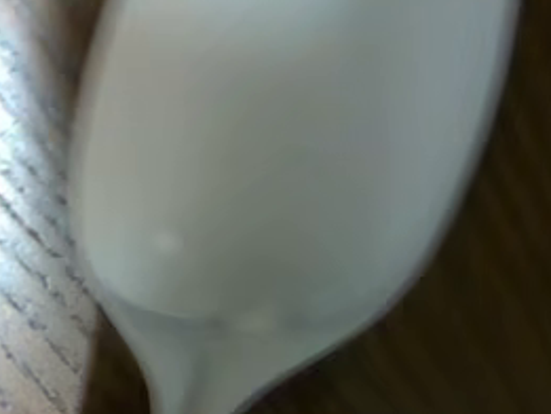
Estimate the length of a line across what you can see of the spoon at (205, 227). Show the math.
Actual span: about 3.6 cm
Endpoints: (73, 197), (416, 275)
Apparent span = sqrt((416 - 73)^2 + (275 - 197)^2) = 352 px
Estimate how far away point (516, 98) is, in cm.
6.3
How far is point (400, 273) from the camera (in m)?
0.071
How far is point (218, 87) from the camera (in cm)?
6.1
